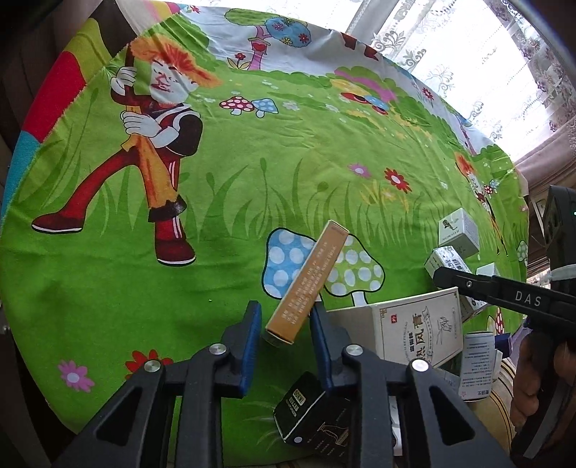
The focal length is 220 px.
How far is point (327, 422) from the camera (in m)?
0.09
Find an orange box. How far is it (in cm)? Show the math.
Position in the image: (308, 284)
Edges: (297, 275), (321, 289)
Apparent size = sqrt((321 - 297)**2 + (289 - 275)**2) = 28 px
True size ~ 1.6 cm
Depth = focal length * true size / apparent size = 220 * 1.6 / 28 = 12.6 cm
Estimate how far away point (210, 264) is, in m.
0.14
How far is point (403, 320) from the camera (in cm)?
10.3
